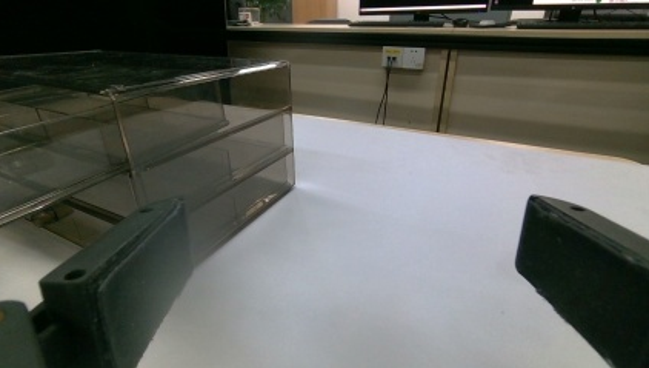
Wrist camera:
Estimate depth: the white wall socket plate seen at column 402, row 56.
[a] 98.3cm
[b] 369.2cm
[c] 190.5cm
[a] 98.3cm
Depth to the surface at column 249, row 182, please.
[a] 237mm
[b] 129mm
[a] 237mm
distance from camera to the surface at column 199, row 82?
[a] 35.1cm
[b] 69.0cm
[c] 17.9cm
[c] 17.9cm
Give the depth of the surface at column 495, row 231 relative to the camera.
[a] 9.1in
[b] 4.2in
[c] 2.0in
[a] 9.1in
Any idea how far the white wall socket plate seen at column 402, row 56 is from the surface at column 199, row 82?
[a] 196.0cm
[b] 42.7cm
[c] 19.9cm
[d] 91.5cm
[d] 91.5cm
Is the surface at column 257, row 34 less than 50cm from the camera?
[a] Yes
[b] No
[b] No
